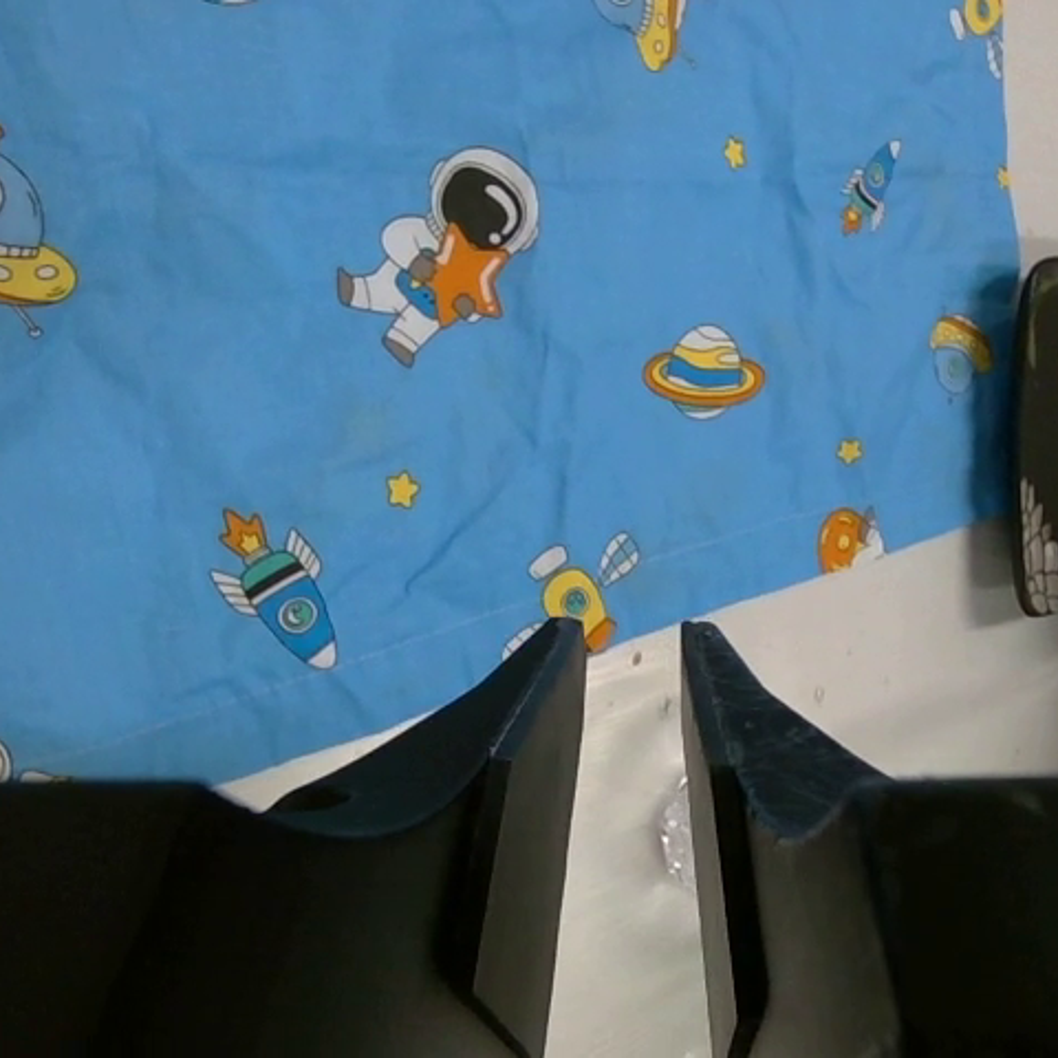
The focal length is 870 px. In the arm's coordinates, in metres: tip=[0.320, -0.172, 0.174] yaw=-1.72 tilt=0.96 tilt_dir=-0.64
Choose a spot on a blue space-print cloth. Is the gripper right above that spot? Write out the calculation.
Blue space-print cloth: pixel (393, 331)
Spot straight below the gripper: (369, 558)
Error right in the picture ≈ 0.010 m
Error up in the picture ≈ 0.074 m
Picture right, in the arm's axes = (cos(yaw), sin(yaw)) = (cos(-1.72), sin(-1.72)) = (-0.149, -0.989)
Picture up, in the arm's axes = (-sin(yaw), cos(yaw)) = (0.989, -0.149)
Move = error right × picture right + error up × picture up = 0.010 × (-0.149, -0.989) + 0.074 × (0.989, -0.149) = (0.072, -0.021) m
New position = tip + move = (0.320, -0.172) + (0.072, -0.021) = (0.392, -0.193) m
Length of the move = √(0.072² + (-0.021)²) = 0.075 m
Lined up (within 0.02 m)? 0.075 ≥ 0.02, so no
